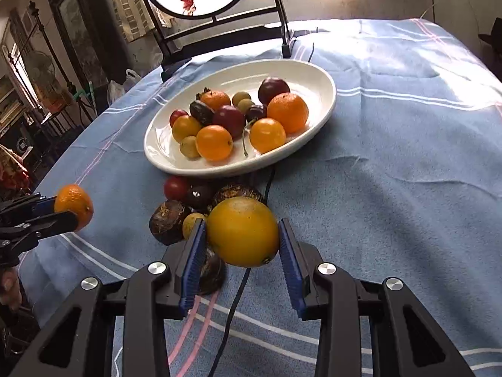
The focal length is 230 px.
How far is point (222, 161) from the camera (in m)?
0.25
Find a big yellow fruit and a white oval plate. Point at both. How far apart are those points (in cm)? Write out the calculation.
Big yellow fruit: pixel (242, 233), depth ~ 11.1 cm
White oval plate: pixel (307, 80), depth ~ 30.2 cm
Difference in the image plane ~ 17.8 cm
Depth difference = 30.2 - 11.1 = 19.1 cm
Total distance = sqrt(difference in the image plane**2 + depth difference**2) = sqrt(17.8**2 + 19.1**2) = 26.1 cm
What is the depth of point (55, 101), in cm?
205.4
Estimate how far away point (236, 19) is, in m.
0.49
